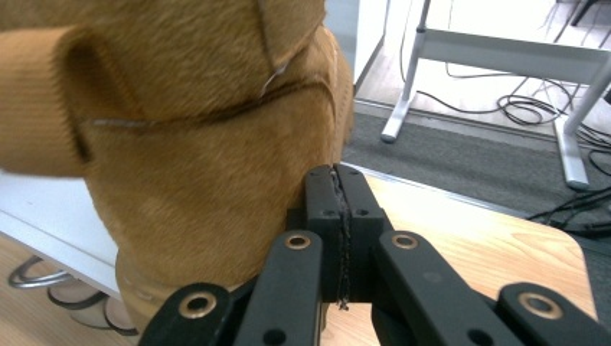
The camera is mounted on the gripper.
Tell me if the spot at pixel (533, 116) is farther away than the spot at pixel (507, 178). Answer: yes
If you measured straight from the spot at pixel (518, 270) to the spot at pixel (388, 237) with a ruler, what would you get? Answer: ~0.35 metres
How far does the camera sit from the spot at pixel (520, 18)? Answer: Around 1.50 metres.
